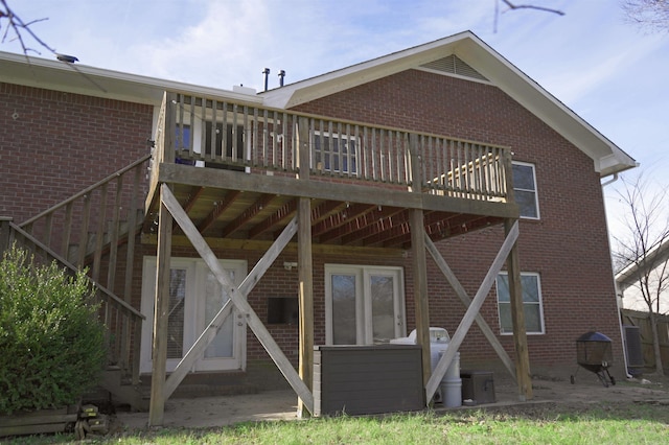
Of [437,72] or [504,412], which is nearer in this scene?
[504,412]

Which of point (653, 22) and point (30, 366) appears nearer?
point (30, 366)

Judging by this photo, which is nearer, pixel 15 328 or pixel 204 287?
pixel 15 328

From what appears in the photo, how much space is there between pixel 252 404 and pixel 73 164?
4.77 m

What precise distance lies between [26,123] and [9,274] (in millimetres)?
3843

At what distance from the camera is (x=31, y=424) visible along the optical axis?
545 centimetres

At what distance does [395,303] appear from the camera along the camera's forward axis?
10719mm

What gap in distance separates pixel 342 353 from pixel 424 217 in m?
2.78

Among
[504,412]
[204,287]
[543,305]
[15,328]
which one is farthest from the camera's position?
[543,305]

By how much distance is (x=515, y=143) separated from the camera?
12680 millimetres

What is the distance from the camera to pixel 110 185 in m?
8.91

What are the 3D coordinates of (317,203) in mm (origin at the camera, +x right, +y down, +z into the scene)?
(-240, -269, 7598)

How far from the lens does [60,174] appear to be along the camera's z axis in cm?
866

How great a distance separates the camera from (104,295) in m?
6.96

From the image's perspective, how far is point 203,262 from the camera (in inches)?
365

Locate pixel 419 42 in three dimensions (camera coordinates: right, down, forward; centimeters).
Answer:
(179, -378, 1145)

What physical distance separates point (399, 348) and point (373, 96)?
616 centimetres

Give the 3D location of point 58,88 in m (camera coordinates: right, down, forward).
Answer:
(-4.48, -2.18, 8.84)

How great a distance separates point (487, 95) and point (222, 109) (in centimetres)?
804

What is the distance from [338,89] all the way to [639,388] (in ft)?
26.4

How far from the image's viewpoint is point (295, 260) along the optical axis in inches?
391

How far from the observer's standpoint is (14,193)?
27.3 ft

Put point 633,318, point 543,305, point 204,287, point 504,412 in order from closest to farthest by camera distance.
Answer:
point 504,412, point 204,287, point 543,305, point 633,318
